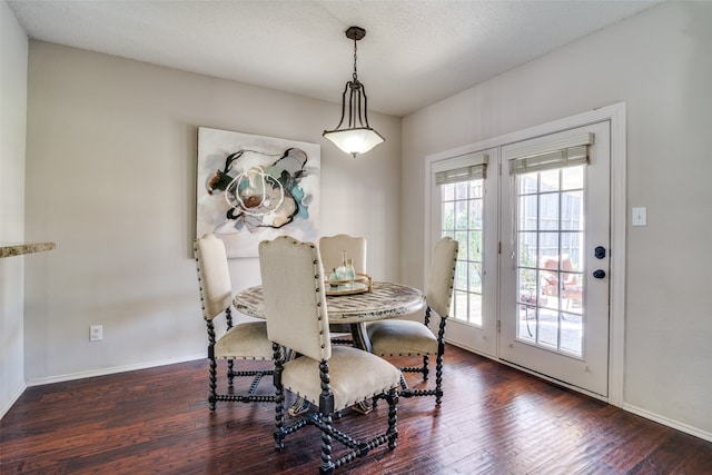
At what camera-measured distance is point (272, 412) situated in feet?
7.58

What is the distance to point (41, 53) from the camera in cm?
267

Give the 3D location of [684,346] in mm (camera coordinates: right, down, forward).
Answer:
(1943, 644, 2123)

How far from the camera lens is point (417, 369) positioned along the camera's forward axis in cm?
275

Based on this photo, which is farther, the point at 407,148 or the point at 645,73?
the point at 407,148

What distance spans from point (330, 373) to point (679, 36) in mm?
2790

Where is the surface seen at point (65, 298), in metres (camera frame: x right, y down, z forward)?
(-2.24, 0.47, 2.76)

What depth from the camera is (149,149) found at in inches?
119

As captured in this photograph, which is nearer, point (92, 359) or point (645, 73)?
point (645, 73)

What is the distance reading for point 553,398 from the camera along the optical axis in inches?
99.2

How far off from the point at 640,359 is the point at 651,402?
253 millimetres

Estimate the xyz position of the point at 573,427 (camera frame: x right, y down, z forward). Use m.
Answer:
(1.30, 1.13, 2.14)

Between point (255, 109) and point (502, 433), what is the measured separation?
331 centimetres

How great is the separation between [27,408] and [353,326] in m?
2.16

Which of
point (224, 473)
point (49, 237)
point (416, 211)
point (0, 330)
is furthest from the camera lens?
point (416, 211)

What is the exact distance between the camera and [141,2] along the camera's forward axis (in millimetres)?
2258

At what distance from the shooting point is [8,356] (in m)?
2.34

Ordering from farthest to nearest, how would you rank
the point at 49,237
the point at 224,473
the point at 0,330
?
the point at 49,237
the point at 0,330
the point at 224,473

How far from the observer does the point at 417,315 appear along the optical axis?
429cm

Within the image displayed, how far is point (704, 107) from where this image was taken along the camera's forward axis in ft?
6.72

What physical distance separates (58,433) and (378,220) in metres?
3.25

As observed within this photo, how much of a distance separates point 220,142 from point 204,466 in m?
2.52

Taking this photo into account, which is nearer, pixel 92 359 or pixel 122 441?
pixel 122 441
